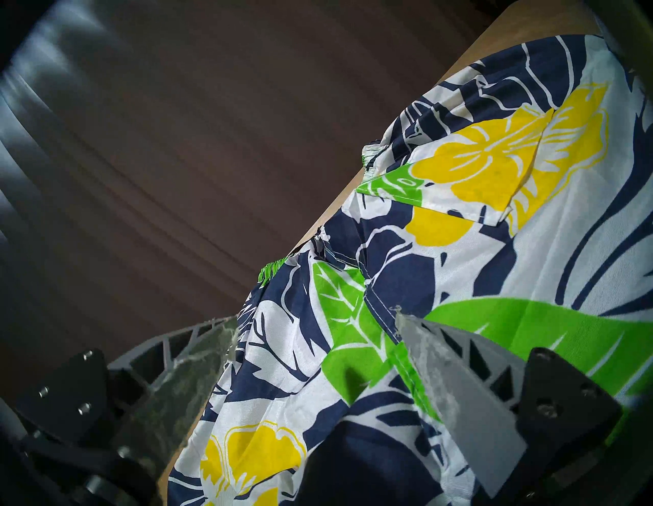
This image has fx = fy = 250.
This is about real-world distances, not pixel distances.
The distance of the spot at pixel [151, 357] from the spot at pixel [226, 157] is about 104.7 centimetres.
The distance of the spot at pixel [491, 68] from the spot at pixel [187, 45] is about 113.5 centimetres.
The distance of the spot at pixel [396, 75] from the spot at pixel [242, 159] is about 70.6 centimetres.
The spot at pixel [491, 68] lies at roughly 17.9 centimetres from the camera.
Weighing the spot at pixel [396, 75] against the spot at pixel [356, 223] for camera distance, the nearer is the spot at pixel [356, 223].
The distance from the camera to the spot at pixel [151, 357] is 6.9 centimetres.
